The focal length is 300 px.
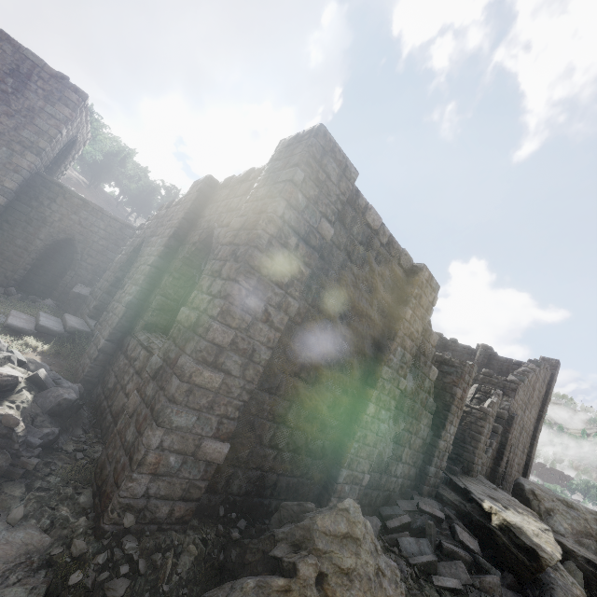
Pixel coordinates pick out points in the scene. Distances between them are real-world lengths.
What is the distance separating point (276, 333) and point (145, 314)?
14.3 feet

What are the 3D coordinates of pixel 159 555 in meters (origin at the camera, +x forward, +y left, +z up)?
(3.98, 1.85, -3.43)

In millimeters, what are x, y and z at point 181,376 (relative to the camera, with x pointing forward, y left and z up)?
(4328, 1697, -1129)

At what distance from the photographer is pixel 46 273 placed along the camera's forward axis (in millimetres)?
18422

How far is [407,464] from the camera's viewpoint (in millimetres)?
9984

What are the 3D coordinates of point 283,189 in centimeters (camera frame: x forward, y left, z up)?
(513, 26, 187)

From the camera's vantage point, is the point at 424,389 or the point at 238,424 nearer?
the point at 238,424

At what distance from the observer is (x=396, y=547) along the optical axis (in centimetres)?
782

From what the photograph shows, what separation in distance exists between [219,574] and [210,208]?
8.07 m

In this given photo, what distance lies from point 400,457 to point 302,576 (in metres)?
6.79

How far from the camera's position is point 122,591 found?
371 cm

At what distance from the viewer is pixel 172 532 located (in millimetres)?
4500

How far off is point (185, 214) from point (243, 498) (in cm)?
747

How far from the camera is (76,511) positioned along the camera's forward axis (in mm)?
4102

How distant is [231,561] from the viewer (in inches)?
179

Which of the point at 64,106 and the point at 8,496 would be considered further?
the point at 64,106

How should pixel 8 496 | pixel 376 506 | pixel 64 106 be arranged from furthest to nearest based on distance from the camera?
pixel 64 106
pixel 376 506
pixel 8 496

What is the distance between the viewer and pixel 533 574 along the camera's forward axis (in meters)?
8.19

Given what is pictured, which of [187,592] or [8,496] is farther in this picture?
[187,592]

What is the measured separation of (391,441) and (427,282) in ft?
16.1

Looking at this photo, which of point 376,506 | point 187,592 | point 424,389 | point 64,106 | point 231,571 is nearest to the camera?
point 187,592

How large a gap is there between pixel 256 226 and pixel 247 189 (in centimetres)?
265

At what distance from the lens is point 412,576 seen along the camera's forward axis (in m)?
6.74
